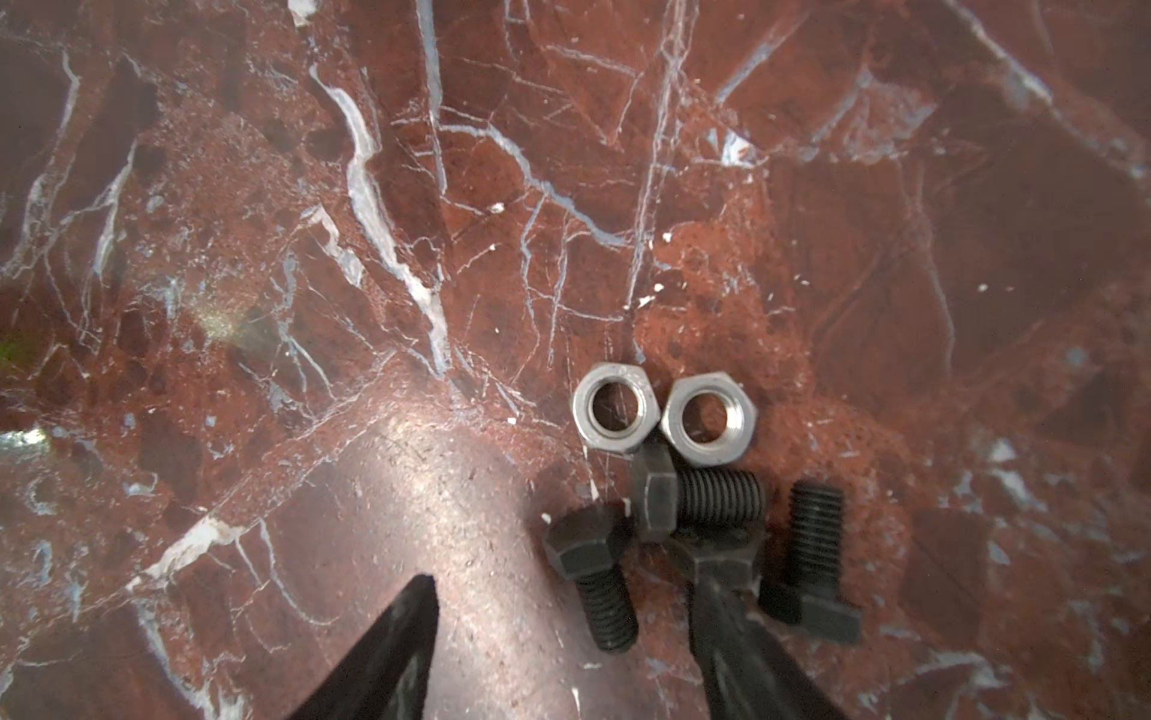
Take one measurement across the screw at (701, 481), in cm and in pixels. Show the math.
Real size ≈ 3.4 cm
Edges: (631, 496), (748, 472)
Apparent size = √((748 − 631)² + (496 − 472)²) = 119 px
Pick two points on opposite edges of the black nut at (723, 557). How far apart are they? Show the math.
Real size ≈ 2.2 cm
Edges: (671, 560), (762, 556)
Apparent size = √((762 − 671)² + (560 − 556)²) = 91 px
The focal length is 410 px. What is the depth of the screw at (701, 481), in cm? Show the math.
Distance from the camera = focal length × real size / apparent size = 410 × 3.4 / 119 = 11.7 cm
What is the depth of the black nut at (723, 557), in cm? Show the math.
Distance from the camera = focal length × real size / apparent size = 410 × 2.2 / 91 = 9.9 cm
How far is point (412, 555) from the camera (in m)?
0.135
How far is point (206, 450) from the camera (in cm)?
15.2
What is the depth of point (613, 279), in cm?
13.2
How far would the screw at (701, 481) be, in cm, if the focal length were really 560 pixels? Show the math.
Distance from the camera = focal length × real size / apparent size = 560 × 3.4 / 119 = 16.0 cm
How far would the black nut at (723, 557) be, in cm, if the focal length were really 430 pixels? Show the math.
Distance from the camera = focal length × real size / apparent size = 430 × 2.2 / 91 = 10.4 cm
